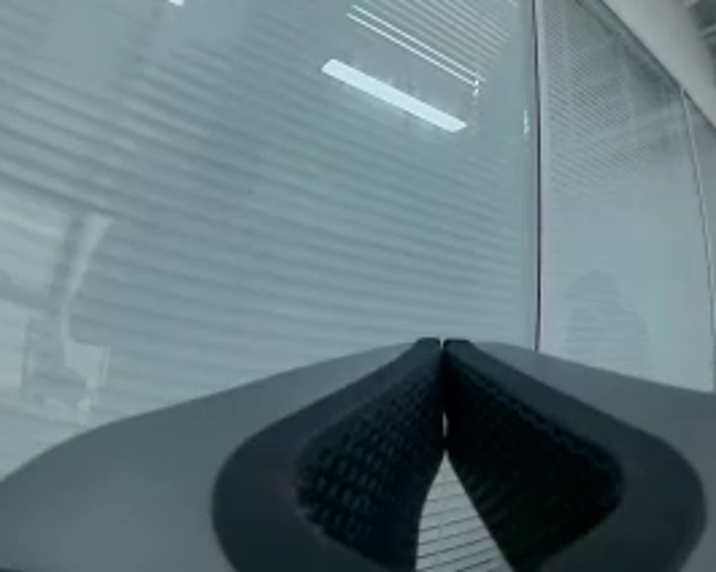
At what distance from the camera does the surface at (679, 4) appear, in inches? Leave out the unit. 55.7
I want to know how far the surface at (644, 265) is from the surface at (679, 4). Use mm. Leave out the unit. 1838
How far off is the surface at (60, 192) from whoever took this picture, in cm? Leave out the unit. 37.3
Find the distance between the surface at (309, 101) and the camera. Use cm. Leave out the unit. 49.2
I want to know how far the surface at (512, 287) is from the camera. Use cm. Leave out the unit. 66.0
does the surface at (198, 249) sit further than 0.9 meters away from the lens no
